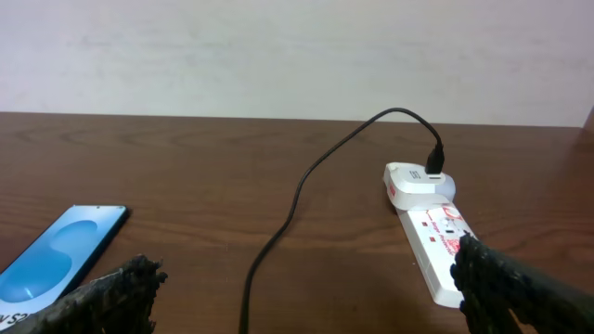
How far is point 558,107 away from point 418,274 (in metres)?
0.524

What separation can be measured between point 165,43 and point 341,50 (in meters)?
0.319

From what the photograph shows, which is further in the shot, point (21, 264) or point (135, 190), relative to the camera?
point (135, 190)

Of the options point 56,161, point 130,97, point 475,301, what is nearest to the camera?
point 475,301

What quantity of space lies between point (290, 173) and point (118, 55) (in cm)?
40.9

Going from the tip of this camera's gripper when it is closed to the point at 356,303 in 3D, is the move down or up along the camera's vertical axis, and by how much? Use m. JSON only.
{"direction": "down", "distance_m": 0.088}

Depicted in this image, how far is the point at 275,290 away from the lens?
0.277 metres

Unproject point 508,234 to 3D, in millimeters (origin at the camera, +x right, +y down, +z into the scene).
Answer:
(245, 79, 342)

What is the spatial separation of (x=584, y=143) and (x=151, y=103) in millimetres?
822

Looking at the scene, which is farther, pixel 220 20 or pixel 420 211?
pixel 220 20

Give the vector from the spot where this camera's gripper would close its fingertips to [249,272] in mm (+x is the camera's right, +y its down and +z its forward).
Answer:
(-44, 69, 199)

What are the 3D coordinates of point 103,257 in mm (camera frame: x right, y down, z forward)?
(-195, 94, 306)

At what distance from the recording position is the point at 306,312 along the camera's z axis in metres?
0.259

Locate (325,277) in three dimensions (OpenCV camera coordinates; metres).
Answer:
(0.030, 0.108, 0.289)

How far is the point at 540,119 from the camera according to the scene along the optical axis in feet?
1.923

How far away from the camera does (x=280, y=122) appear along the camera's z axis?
1.983 feet

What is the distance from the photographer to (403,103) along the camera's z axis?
583 millimetres

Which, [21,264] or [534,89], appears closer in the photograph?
[21,264]

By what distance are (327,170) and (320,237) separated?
14.1 centimetres

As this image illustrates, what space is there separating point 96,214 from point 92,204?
1.64 inches

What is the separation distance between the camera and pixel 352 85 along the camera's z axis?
1.868ft

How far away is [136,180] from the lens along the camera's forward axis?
1.398 feet

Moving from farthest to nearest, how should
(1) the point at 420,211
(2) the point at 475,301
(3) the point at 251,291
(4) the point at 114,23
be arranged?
(4) the point at 114,23
(1) the point at 420,211
(3) the point at 251,291
(2) the point at 475,301

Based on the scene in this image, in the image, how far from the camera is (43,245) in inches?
12.10

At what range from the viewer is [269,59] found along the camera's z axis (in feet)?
1.813

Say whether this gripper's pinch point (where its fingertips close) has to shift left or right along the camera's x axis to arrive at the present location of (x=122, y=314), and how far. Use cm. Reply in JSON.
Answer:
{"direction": "left", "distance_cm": 4.6}

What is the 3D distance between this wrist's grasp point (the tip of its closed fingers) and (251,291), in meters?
0.202
